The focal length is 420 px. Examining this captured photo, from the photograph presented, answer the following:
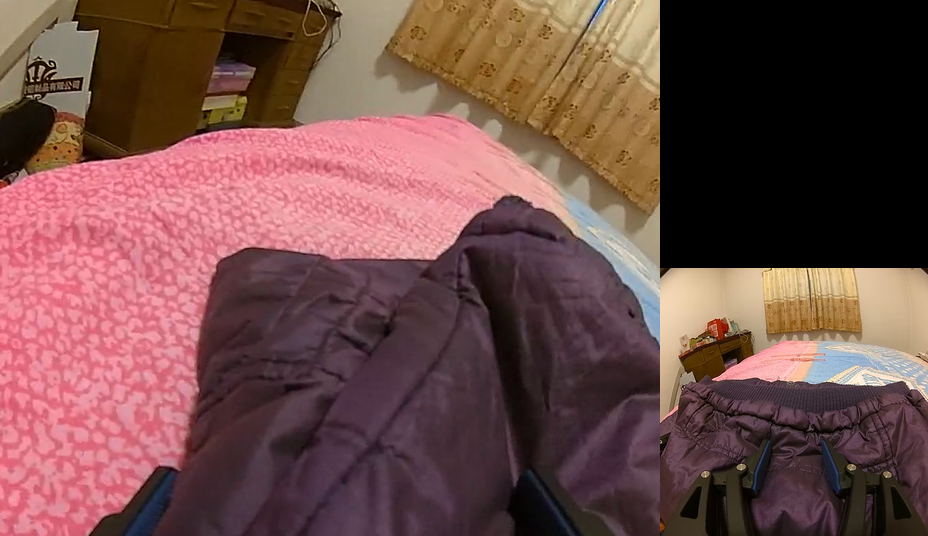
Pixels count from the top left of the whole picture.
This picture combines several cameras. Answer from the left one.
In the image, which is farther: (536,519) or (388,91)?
(388,91)

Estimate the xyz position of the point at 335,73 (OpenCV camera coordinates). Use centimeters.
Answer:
(1.5, -102.0, 200.8)

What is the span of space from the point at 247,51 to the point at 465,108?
1.04 metres

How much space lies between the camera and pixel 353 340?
4.51 inches

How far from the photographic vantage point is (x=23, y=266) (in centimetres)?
13.3

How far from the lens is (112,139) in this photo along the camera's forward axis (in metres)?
1.26

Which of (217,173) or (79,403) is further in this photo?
(217,173)

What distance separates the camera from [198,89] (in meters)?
1.35

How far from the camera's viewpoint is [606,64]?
4.678 feet

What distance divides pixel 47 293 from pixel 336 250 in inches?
5.45

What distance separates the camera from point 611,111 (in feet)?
4.87

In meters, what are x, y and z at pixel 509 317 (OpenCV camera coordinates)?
(0.058, 0.014, 0.125)

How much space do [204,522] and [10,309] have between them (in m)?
0.11

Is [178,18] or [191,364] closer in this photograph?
[191,364]

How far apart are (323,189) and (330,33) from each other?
1.96m

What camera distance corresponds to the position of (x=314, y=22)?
1.71m

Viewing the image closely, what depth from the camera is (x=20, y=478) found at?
0.256 ft
